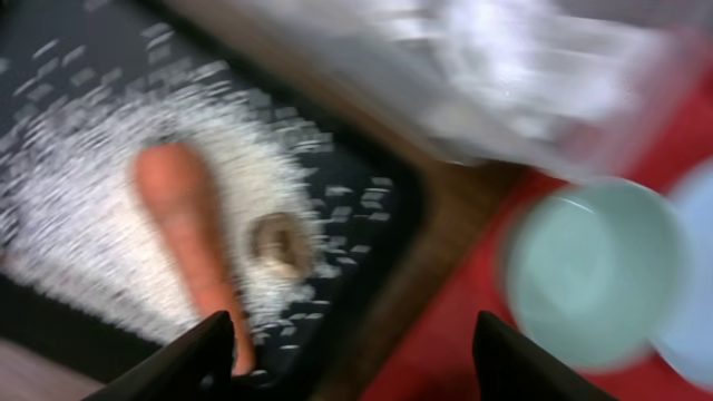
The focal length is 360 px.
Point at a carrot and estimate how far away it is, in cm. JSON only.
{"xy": [174, 179], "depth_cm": 18.1}
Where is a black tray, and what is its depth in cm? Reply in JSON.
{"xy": [100, 350], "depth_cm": 21.8}
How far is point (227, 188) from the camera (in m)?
0.22
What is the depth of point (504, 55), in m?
0.20
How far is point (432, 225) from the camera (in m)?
0.25
